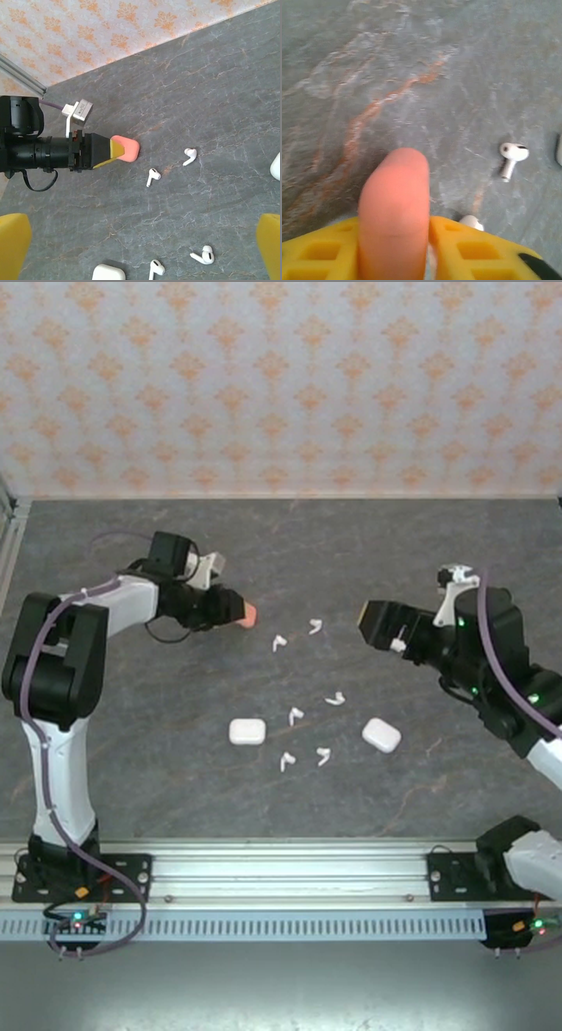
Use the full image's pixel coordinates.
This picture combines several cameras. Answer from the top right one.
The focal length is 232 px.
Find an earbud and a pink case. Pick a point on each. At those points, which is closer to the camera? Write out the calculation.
Earbud: at (513, 156), depth ~ 18.4 cm
Pink case: at (393, 194), depth ~ 6.3 cm
Comparison: 6.3 < 18.4
Closer to the camera: pink case
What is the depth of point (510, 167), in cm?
19.0
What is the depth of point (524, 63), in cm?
21.0
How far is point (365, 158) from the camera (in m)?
0.108
